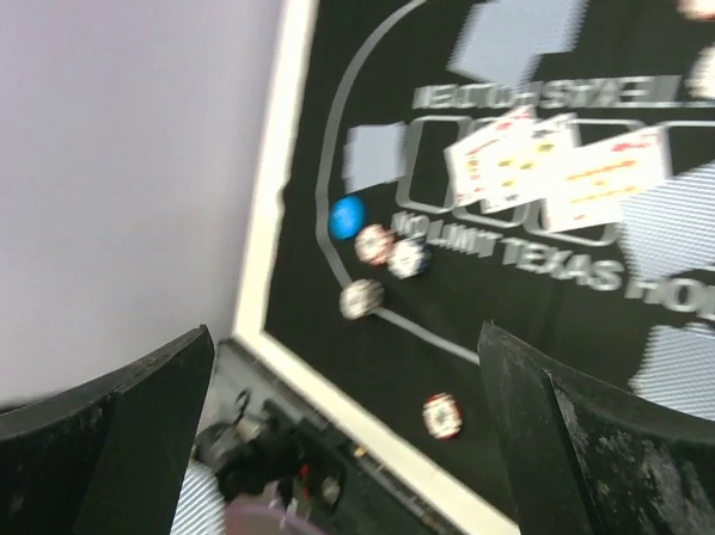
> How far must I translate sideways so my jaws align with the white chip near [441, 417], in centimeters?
8.3 centimeters right
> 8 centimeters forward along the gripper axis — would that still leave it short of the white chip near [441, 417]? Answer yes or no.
yes
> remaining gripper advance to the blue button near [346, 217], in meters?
0.342 meters
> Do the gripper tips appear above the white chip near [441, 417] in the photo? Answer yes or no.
yes
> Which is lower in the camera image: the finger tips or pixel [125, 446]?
pixel [125, 446]
